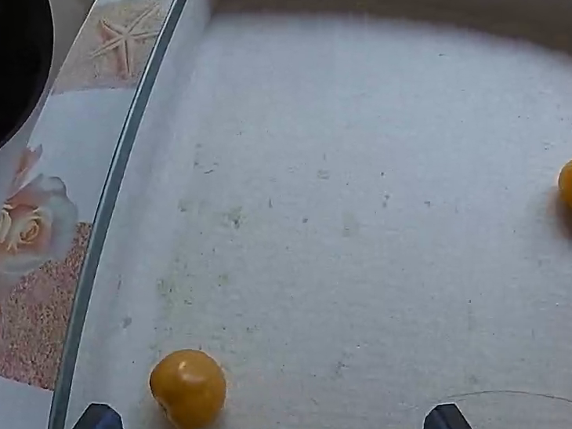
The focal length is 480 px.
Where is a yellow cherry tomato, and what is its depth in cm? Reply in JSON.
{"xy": [190, 388], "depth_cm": 13.1}
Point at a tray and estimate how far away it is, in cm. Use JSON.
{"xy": [356, 119], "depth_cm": 17.2}
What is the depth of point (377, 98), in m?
0.174
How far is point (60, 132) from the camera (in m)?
0.189
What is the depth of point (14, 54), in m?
0.448
